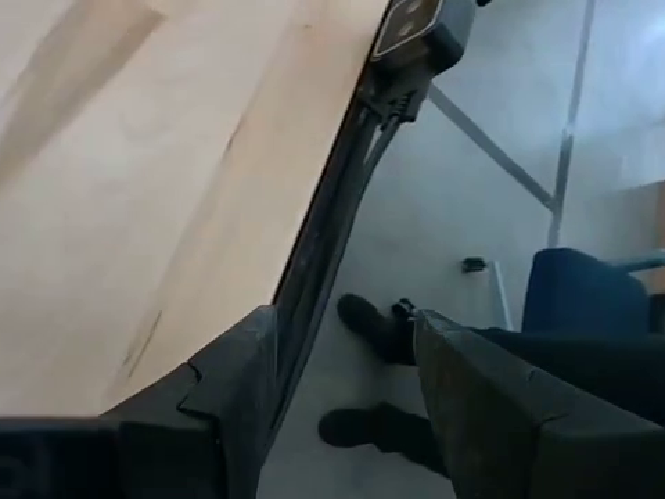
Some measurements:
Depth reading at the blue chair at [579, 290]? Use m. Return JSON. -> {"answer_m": 1.055}
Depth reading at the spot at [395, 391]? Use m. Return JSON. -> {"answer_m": 1.356}
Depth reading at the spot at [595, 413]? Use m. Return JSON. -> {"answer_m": 0.062}
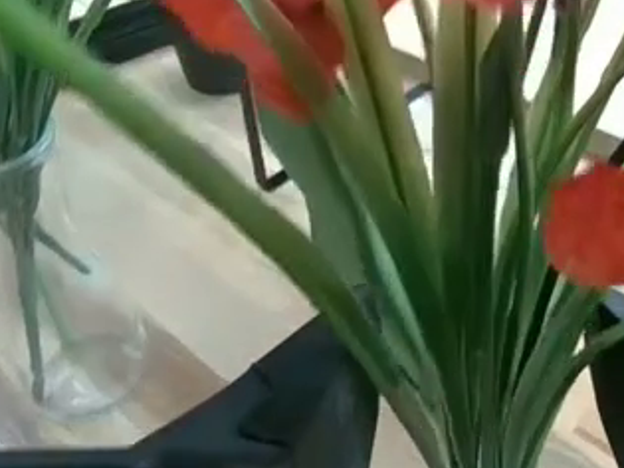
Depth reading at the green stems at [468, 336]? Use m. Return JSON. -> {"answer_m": 0.082}
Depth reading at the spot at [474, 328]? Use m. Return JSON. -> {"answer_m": 0.082}
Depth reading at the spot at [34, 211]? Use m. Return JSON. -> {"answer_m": 0.276}
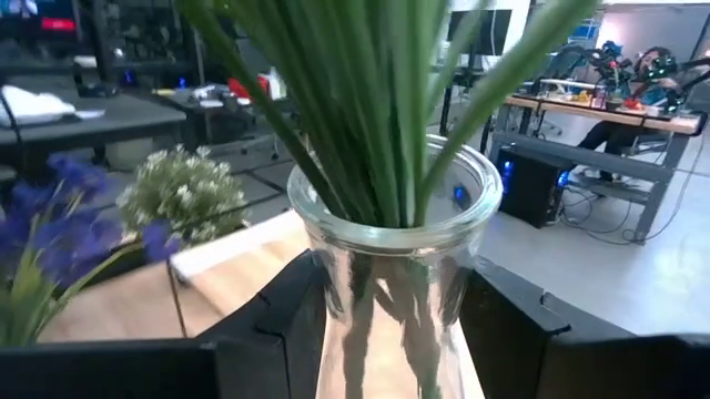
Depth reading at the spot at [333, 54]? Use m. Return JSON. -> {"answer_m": 0.067}
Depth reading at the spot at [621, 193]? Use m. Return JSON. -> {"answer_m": 2.619}
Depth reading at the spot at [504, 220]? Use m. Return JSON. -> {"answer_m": 2.753}
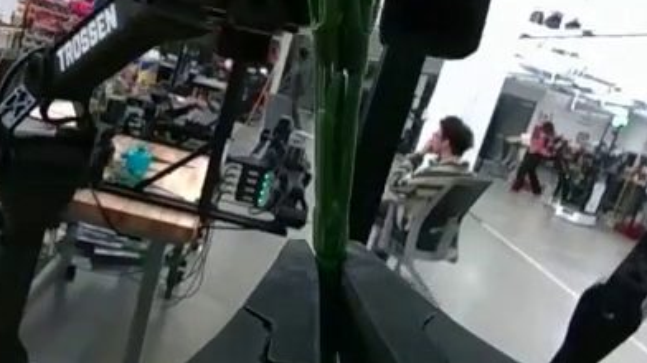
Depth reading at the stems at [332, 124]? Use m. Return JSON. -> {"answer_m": 0.094}
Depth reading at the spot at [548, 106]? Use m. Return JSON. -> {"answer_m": 5.269}
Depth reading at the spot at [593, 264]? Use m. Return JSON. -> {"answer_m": 5.314}
